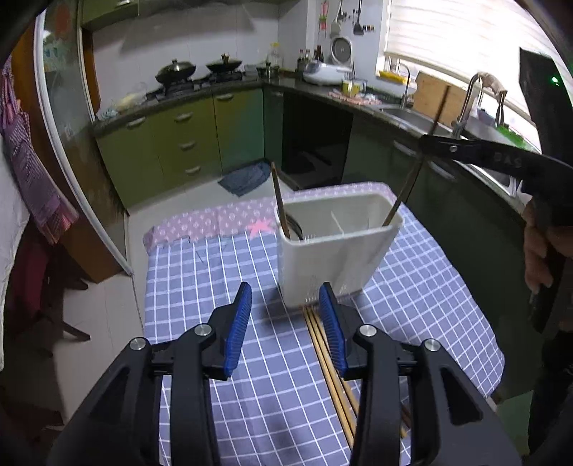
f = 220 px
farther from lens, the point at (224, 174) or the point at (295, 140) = point at (224, 174)
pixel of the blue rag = (247, 177)
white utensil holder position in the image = (336, 247)
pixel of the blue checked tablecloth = (222, 286)
